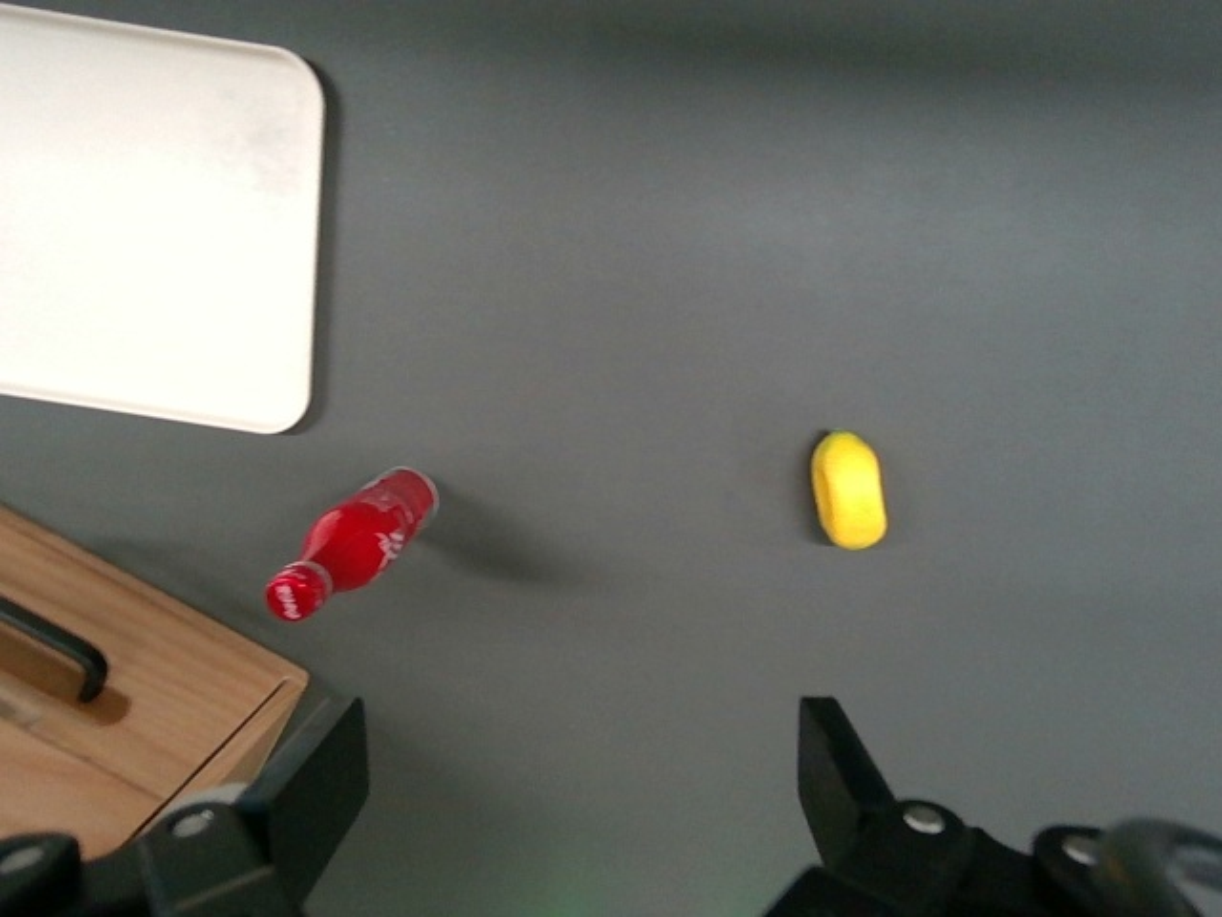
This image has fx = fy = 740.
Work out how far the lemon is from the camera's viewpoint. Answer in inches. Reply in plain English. The camera is 20 inches from the lemon.
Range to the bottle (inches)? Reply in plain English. It's roughly 18 inches from the lens.
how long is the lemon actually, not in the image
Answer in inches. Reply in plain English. Looks like 3 inches.
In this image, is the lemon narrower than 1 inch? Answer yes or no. No.
